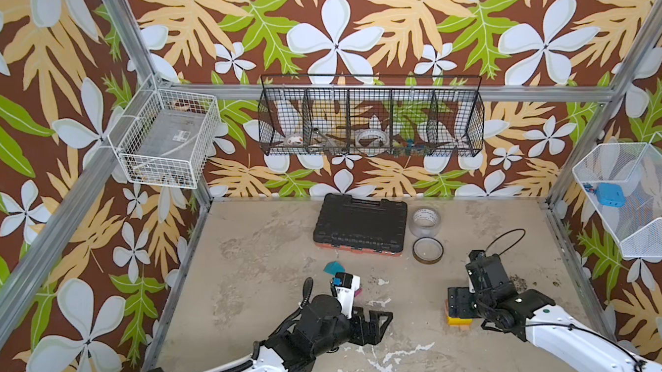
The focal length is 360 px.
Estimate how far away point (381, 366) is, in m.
0.879
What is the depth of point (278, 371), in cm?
57.4
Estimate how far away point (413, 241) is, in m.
1.110
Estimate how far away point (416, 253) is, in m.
1.071
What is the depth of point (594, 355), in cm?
49.5
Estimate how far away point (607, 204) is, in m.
0.867
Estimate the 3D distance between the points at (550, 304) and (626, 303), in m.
0.491
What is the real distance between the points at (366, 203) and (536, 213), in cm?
57.2
